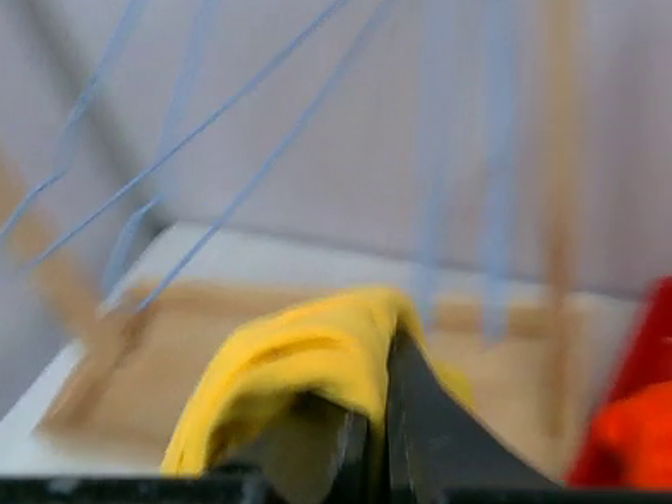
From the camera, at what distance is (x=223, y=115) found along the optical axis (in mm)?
816

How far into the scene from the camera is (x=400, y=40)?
646 mm

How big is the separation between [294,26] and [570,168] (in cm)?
36.7

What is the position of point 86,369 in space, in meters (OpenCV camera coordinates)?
(-0.289, 0.137, 0.786)

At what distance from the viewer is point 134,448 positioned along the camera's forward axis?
0.743 m

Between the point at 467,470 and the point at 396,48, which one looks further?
the point at 396,48

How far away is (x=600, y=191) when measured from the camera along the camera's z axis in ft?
2.150

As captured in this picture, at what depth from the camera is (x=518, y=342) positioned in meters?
0.724

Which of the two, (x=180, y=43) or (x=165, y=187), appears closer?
(x=180, y=43)

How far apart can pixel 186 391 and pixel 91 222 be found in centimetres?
31.6

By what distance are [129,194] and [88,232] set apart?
8.4 centimetres

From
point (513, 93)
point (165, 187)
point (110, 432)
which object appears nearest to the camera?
point (513, 93)

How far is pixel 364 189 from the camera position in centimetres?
79.4

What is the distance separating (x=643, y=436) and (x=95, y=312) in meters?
0.611

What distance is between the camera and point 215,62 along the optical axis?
0.767 metres

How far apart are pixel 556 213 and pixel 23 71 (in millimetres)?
694

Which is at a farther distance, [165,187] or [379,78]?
[165,187]

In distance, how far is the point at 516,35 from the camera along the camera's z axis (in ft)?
1.941

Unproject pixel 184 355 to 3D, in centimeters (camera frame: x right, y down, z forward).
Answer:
(-18.7, 12.9, 83.4)

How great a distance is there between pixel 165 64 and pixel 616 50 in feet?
1.612

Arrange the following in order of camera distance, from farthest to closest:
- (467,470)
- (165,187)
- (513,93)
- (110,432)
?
(165,187), (110,432), (513,93), (467,470)

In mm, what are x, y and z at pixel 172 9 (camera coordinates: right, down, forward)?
(-171, -253, 744)

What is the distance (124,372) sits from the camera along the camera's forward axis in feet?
2.741
